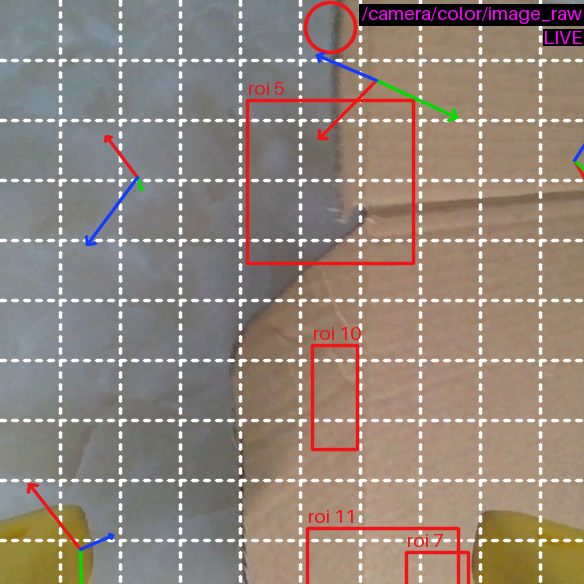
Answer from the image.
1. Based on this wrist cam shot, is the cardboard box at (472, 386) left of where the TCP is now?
Nope.
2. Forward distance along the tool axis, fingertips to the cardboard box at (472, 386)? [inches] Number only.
2.6
